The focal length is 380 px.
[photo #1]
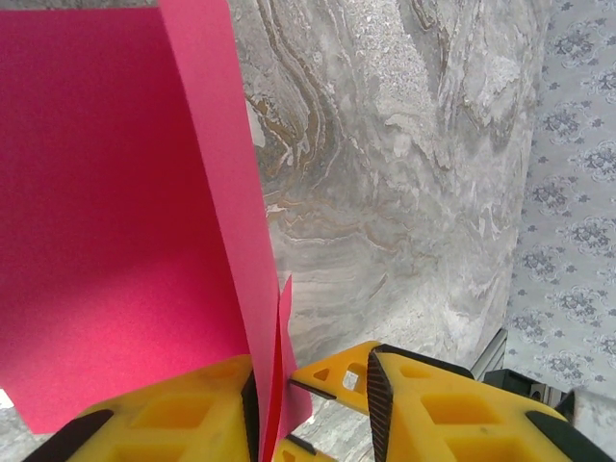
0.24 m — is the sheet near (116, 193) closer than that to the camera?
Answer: Yes.
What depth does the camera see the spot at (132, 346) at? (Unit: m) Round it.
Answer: Its depth is about 0.11 m.
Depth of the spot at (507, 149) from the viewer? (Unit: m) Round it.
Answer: Approximately 0.47 m.
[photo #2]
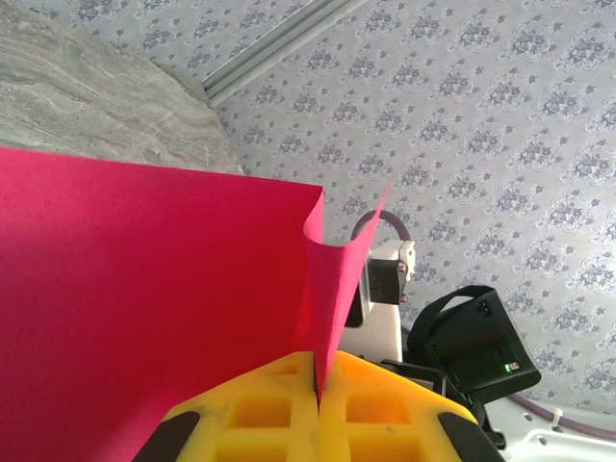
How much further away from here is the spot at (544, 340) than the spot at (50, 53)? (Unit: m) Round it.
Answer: It's 0.15 m farther away.
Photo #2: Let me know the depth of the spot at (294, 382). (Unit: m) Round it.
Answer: About 0.07 m.
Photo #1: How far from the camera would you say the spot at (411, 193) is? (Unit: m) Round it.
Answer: Maybe 0.27 m.
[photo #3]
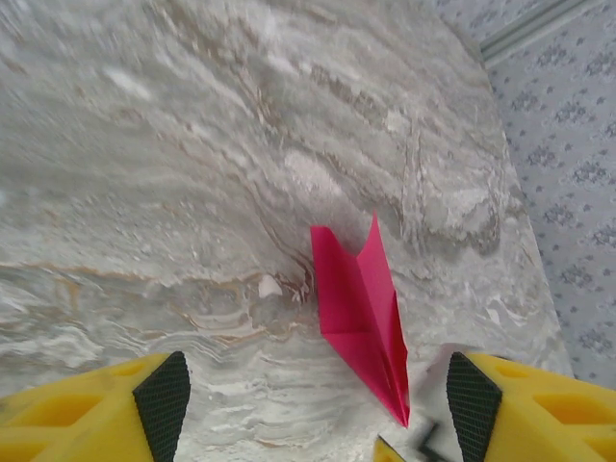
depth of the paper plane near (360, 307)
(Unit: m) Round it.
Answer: Its depth is about 0.33 m.
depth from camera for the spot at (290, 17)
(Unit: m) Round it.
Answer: About 0.40 m.
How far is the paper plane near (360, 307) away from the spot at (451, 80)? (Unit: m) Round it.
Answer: I'd say 0.46 m.
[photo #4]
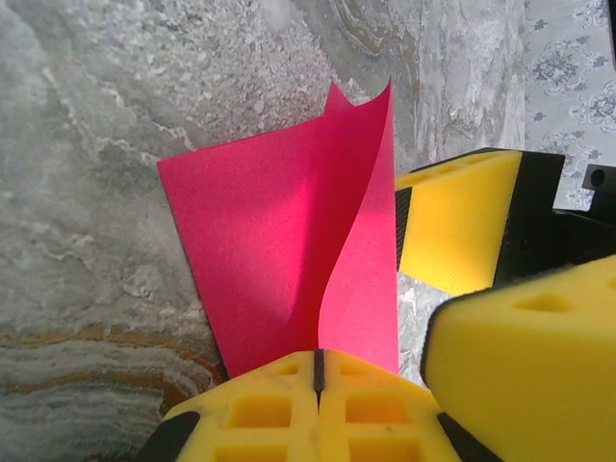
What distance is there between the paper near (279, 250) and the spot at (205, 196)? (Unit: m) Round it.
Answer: Roughly 0.02 m in a straight line.
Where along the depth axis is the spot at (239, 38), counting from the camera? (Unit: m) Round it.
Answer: I'd estimate 0.09 m.
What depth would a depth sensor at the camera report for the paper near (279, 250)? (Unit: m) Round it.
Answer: Its depth is about 0.09 m.
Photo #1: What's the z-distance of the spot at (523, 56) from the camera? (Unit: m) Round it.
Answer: Roughly 0.46 m from the viewpoint.
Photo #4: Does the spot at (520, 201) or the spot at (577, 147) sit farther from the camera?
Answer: The spot at (577, 147) sits farther back.
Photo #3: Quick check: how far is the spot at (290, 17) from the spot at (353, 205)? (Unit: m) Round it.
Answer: approx 0.21 m
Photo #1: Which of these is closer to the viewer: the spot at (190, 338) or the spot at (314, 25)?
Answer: The spot at (190, 338) is closer.
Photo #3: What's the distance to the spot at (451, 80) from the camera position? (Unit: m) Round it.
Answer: About 0.61 m.
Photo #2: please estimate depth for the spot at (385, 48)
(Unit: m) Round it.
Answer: I'd estimate 0.70 m.
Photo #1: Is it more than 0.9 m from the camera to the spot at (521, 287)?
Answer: No.
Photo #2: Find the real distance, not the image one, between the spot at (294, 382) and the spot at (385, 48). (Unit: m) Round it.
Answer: My estimate is 0.74 m.
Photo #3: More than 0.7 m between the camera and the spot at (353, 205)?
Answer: No.
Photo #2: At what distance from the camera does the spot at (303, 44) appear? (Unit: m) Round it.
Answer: Approximately 0.75 m.
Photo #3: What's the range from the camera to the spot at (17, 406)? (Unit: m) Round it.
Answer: About 0.06 m from the camera.
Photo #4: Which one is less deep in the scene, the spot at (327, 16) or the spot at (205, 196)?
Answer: That's the spot at (205, 196).
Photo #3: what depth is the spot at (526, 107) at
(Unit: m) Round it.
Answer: Around 0.74 m.
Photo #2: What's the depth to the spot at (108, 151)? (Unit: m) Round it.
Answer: The depth is 0.46 m.
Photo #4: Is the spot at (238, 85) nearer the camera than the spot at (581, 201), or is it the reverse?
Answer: The spot at (238, 85) sits closer.
